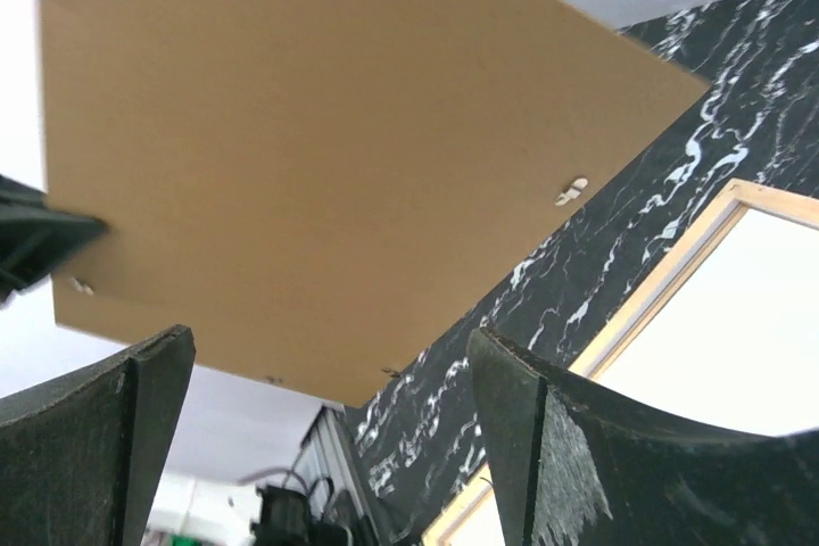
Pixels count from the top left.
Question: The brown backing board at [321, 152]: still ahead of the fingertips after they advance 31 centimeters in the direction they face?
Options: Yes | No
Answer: No

